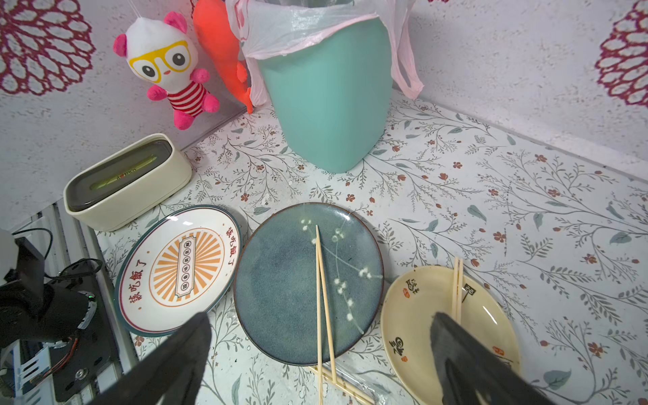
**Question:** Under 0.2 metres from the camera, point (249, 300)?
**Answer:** No.

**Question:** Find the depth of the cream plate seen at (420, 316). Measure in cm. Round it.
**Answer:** 30 centimetres.

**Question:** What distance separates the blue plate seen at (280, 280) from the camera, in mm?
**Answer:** 340 millimetres.

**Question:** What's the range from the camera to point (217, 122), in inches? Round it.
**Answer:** 24 inches.

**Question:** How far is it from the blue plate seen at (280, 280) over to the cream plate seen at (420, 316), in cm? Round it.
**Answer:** 20 centimetres.

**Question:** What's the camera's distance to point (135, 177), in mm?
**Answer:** 423 millimetres.

